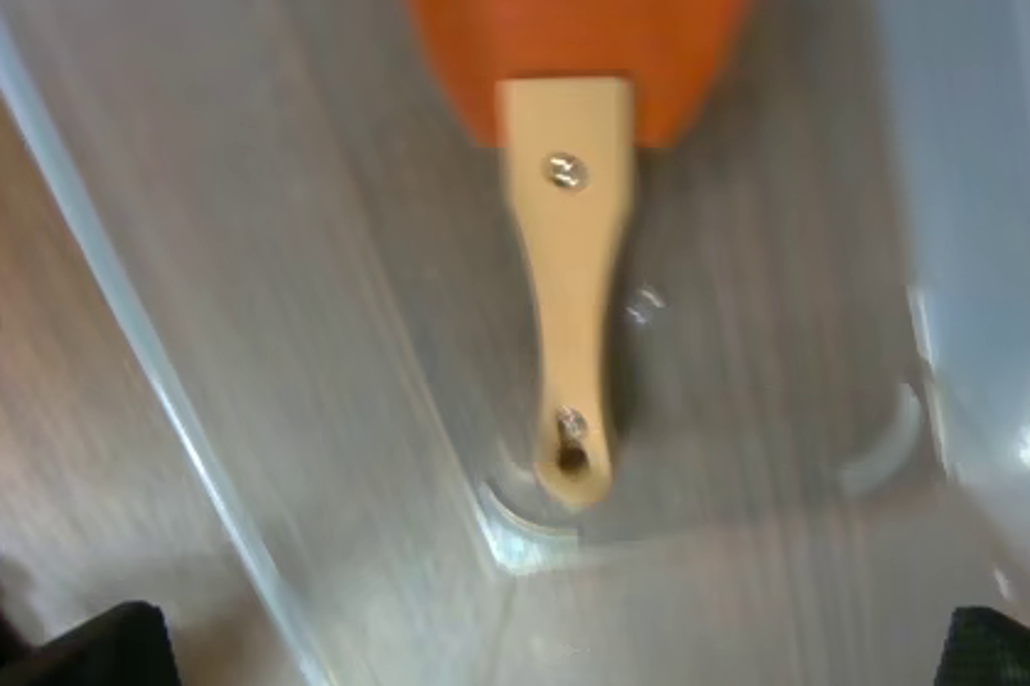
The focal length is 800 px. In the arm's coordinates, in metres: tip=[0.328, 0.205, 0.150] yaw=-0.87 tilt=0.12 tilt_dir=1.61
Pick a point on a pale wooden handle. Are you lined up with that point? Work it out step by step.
Pale wooden handle: pixel (564, 111)
Where the gripper would land: (600, 299)
Offset right in the image ≈ -0.011 m
Offset up in the image ≈ 0.052 m
Image right, in the arm's axes = (cos(yaw), sin(yaw)) = (cos(-0.87), sin(-0.87)) = (0.645, -0.764)
Image up, in the arm's axes = (-sin(yaw), cos(yaw)) = (0.764, 0.645)
Move = offset right · image right + offset up · image up = -0.011 · (0.645, -0.764) + 0.052 · (0.764, 0.645) = (0.033, 0.042) m
Target = tip + move = (0.328, 0.205) + (0.033, 0.042) = (0.361, 0.247) m
Length of the move = √(0.033² + 0.042²) = 0.053 m
Lined up (within 0.02 m)? 0.053 ≥ 0.02, so no
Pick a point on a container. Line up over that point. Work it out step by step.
Container: pixel (891, 296)
Where the gripper would land: (600, 299)
Offset right in the image ≈ 0.087 m
Offset up in the image ≈ -0.002 m
Image right, in the arm's axes = (cos(yaw), sin(yaw)) = (cos(-0.87), sin(-0.87)) = (0.645, -0.764)
Image up, in the arm's axes = (-sin(yaw), cos(yaw)) = (0.764, 0.645)
Move = offset right · image right + offset up · image up = 0.087 · (0.645, -0.764) + (-0.002) · (0.764, 0.645) = (0.055, -0.068) m
Target = tip + move = (0.328, 0.205) + (0.055, -0.068) = (0.383, 0.137) m
Length of the move = √(0.055² + (-0.068)²) = 0.087 m
Lined up to begin with (within 0.02 m)? 0.087 ≥ 0.02, so no
